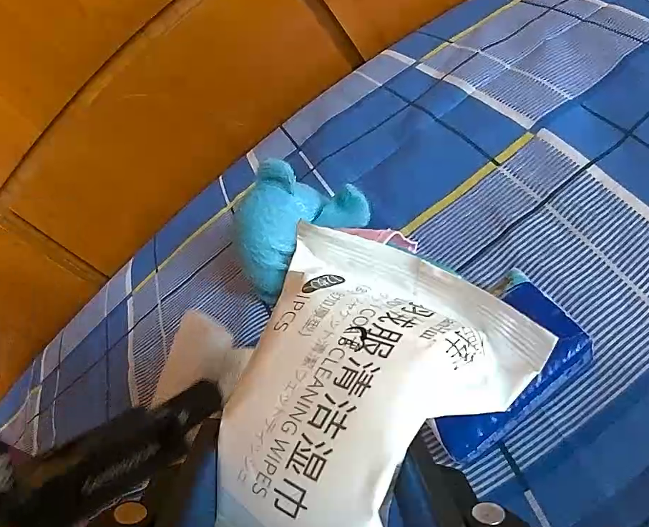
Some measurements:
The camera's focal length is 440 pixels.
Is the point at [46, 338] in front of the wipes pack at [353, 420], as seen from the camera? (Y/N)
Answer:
N
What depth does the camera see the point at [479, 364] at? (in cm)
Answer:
10.4 cm
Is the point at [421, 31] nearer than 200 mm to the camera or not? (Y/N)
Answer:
N
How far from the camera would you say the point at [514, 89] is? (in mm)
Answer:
280 mm
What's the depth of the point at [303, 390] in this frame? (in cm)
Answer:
10.1 cm
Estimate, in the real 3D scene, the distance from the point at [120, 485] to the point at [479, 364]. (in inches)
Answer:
5.1 in
